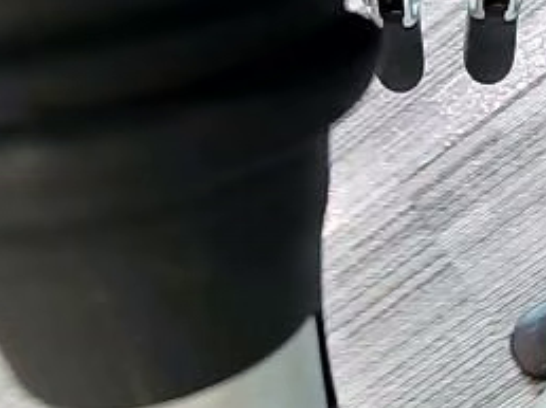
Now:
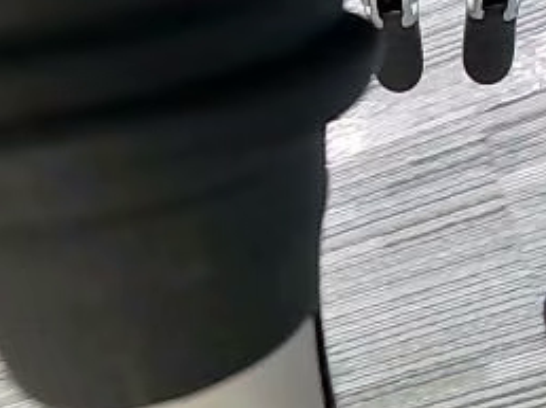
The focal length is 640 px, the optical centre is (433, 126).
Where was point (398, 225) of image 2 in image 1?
[353, 314]
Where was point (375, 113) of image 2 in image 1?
hidden
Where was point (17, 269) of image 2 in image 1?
on the gripper
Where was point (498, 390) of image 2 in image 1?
out of view
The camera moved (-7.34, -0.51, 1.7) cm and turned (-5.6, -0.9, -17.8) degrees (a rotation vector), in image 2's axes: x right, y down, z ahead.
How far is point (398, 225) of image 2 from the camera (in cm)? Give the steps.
Match in image 1: (353, 314)
Lens distortion: small
With the camera's turn undone = (353, 314) rotated by (5.6, 0.9, 17.8) degrees = (322, 218)
Parallax in x = 322 − 398 = -76 px
Pixels from centre = 322 − 433 = -111 px
Depth = (focal length × move right − pixels from centre × move ahead) / parallax = (640 × (-7.34) − (-111) × 1.7) / (-76) = (-4697.6 − (-188.7)) / (-76) = -4508.9 / (-76) = 59.3 cm
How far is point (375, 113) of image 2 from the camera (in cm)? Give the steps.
Match in image 1: hidden, so can't triangulate
Depth by eye ≈ 61.4 cm
